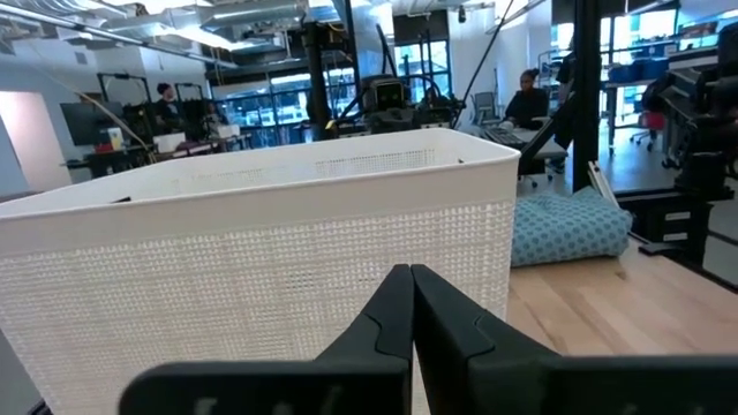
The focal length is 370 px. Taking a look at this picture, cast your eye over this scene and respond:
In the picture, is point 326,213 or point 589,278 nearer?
point 326,213

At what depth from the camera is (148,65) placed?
15.595 feet

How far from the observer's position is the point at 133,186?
38.3 centimetres

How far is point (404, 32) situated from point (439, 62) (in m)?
0.62

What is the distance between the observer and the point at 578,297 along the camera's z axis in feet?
1.50

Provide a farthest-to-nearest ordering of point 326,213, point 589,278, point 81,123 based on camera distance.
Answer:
point 81,123 → point 589,278 → point 326,213

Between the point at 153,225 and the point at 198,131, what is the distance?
16.631 ft

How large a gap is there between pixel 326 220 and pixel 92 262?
14.6 centimetres

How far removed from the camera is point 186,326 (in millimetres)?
245

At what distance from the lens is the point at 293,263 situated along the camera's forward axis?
232 mm

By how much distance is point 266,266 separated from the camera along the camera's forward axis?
0.760 feet

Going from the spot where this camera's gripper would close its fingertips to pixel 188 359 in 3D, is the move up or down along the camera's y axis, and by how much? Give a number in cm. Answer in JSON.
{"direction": "down", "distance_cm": 8.2}

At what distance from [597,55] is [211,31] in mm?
5265

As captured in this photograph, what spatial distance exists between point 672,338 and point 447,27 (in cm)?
536.6

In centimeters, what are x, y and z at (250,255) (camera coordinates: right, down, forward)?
(-7.4, 2.7, 22.9)

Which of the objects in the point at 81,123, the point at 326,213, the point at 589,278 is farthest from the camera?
the point at 81,123

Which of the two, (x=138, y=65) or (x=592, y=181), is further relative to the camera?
(x=138, y=65)

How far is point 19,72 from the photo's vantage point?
4060 millimetres

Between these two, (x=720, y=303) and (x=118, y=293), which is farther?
(x=720, y=303)

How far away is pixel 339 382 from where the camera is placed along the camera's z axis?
3.6cm

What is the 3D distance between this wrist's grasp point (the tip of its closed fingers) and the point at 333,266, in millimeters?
129

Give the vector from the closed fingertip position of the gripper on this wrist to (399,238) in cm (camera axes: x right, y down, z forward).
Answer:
(0.7, -0.3, 11.9)

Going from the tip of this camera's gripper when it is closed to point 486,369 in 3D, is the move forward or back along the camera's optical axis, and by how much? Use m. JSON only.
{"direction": "back", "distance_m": 0.056}

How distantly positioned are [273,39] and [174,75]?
4.561 feet

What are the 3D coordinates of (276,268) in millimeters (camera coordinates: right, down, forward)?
(-60, 36, 232)

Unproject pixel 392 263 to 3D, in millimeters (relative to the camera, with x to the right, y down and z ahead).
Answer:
(13, 33, 235)

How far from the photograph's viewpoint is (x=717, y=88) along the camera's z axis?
0.71 metres
